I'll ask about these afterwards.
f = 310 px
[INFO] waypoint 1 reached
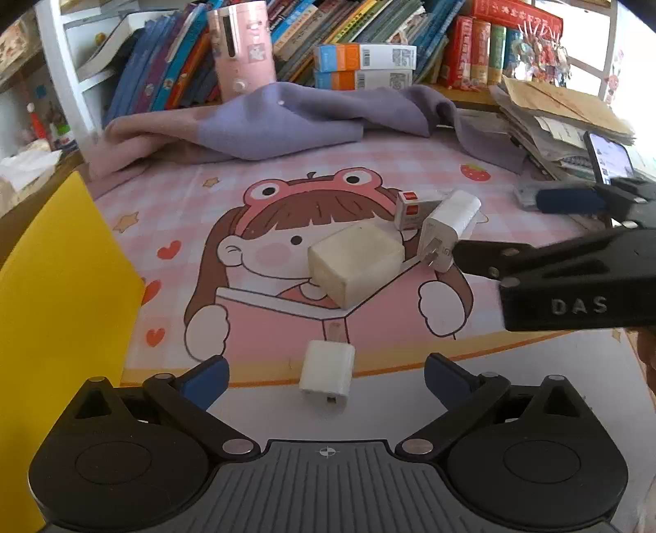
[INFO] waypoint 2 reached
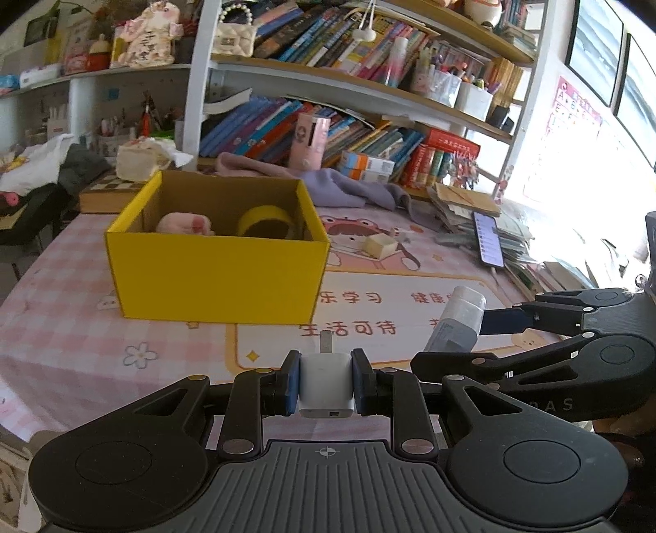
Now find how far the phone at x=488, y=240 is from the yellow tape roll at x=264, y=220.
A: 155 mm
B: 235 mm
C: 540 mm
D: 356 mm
C

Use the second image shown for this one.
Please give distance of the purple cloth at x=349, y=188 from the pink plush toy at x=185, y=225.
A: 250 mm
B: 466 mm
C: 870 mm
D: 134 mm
B

